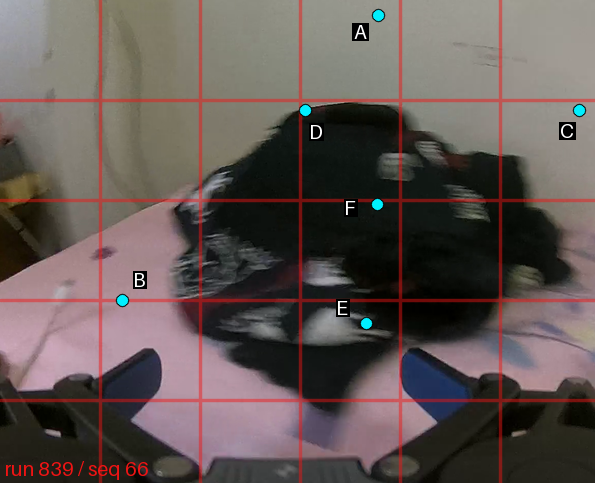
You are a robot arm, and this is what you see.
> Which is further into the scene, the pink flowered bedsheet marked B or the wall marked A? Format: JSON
{"value": "wall"}
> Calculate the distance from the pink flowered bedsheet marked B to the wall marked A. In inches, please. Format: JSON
{"value_in": 15.4}
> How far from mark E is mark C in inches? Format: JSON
{"value_in": 14.1}
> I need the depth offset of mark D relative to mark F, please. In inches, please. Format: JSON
{"value_in": 2.9}
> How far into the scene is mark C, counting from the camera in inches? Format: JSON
{"value_in": 12.7}
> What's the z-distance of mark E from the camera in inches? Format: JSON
{"value_in": 7.8}
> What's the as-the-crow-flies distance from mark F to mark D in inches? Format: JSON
{"value_in": 5.3}
